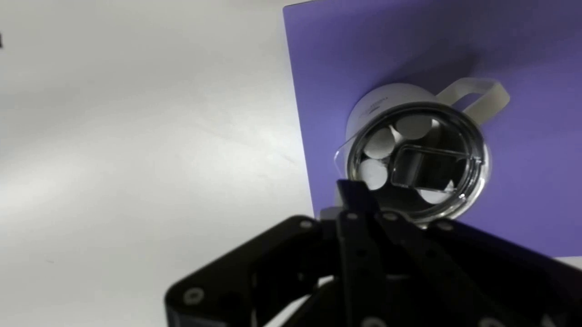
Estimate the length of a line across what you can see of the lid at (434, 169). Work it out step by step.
True size ~ 8.3 cm
Opposite edges: (374, 119), (472, 202)
Apparent size = sqrt((472 - 374)**2 + (202 - 119)**2) = 128 px
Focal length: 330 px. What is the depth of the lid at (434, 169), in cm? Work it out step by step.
Distance from the camera = focal length * true size / apparent size = 330 * 8.3 / 128 = 21.4 cm
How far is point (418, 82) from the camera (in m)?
0.29
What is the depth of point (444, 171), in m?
0.22
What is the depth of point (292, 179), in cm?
33.7
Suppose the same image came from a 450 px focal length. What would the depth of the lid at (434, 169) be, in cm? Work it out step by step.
Distance from the camera = focal length * true size / apparent size = 450 * 8.3 / 128 = 29.2 cm
